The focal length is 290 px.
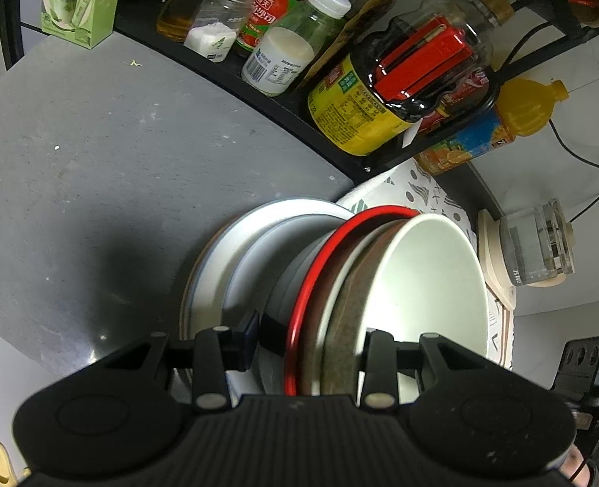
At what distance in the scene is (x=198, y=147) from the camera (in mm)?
233

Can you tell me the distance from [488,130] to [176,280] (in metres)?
0.417

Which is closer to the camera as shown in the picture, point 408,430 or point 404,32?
point 408,430

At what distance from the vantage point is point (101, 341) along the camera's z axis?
0.157 meters

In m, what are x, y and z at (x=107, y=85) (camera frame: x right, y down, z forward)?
(-0.177, -0.147, 0.191)

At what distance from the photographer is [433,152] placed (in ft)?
1.285

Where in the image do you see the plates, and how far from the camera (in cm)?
(237,253), 18.3 cm

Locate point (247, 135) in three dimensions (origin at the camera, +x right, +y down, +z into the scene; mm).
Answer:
(-50, -105, 264)

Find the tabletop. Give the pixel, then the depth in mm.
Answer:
[106, 164], 184 mm

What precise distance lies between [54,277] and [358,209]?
0.975 feet

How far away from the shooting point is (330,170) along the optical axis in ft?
1.025

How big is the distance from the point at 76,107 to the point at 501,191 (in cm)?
70.9

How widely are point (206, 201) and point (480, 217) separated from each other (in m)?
0.529

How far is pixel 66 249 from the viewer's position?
0.156 meters

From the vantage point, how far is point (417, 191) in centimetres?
39.5

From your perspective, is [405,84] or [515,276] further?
[515,276]

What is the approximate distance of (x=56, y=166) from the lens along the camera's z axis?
0.521 feet

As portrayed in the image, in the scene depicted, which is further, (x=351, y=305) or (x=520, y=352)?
(x=520, y=352)

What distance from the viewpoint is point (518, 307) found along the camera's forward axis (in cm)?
90.9
